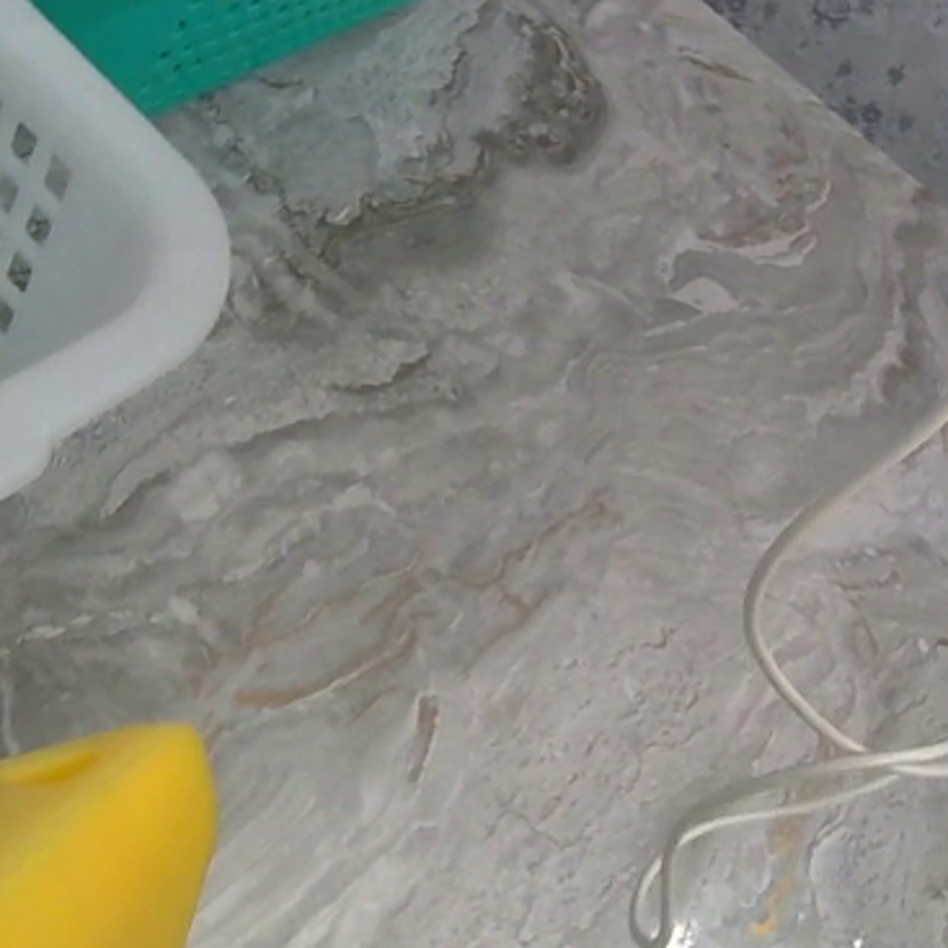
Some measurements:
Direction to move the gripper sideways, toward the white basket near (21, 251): left.
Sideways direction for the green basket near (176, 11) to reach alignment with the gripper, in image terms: right.
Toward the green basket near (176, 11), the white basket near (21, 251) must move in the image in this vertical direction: up.
